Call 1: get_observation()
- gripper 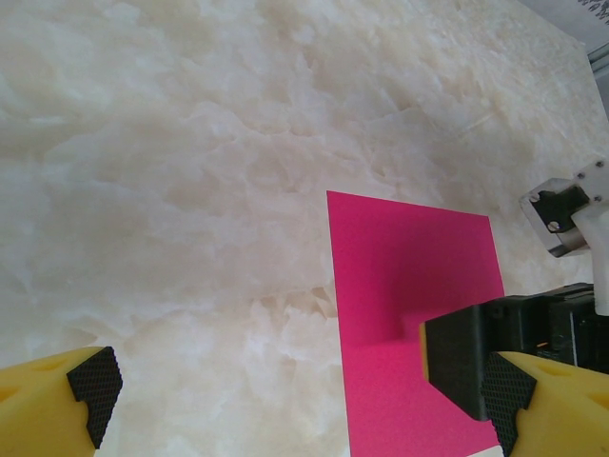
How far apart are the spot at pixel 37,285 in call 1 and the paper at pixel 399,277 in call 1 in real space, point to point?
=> ~8.8 in
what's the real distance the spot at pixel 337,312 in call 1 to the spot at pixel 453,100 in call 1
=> ~10.6 in
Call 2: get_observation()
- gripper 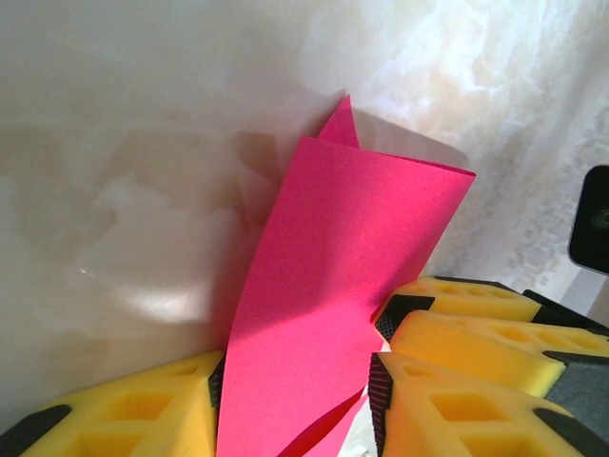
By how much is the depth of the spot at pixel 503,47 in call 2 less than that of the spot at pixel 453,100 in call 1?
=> 10.8 in
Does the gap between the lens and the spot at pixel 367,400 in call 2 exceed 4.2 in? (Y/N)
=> Y
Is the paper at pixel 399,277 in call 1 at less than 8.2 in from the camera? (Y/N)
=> N
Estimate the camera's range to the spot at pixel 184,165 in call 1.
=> ~8.5 in
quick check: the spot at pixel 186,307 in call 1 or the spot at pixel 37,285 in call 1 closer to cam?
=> the spot at pixel 37,285 in call 1
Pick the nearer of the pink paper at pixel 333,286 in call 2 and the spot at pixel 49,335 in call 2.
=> the spot at pixel 49,335 in call 2
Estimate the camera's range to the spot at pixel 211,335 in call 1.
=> ~7.8 in
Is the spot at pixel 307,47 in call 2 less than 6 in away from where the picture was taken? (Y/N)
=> Y
